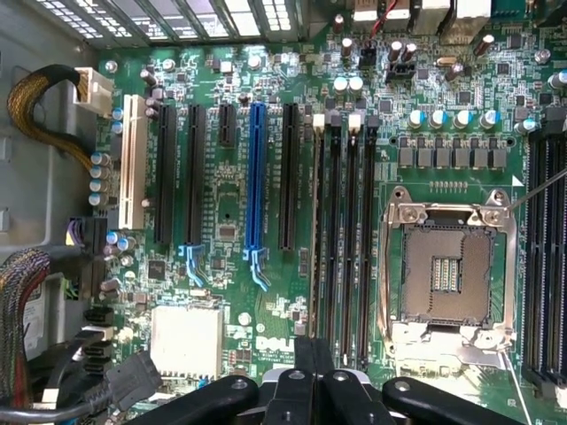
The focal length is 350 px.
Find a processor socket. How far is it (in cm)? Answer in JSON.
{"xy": [447, 270], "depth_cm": 20.7}
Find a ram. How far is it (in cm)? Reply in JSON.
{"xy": [317, 230], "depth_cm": 21.6}
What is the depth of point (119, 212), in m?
0.231
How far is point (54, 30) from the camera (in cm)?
21.1
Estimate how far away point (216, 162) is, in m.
0.229
